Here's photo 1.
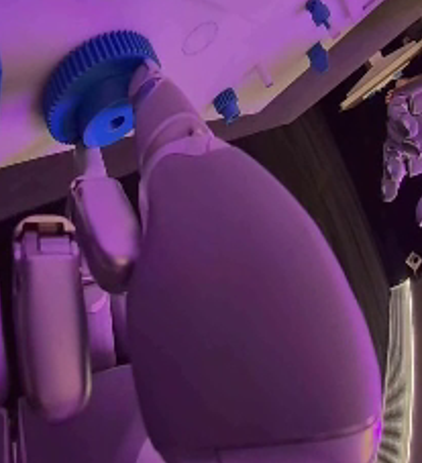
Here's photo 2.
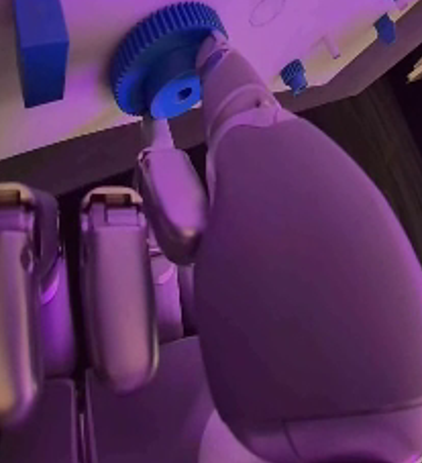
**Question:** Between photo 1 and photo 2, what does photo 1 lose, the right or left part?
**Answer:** left

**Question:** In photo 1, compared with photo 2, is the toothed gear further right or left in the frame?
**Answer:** left

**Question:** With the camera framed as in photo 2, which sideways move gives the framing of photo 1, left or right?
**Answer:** right

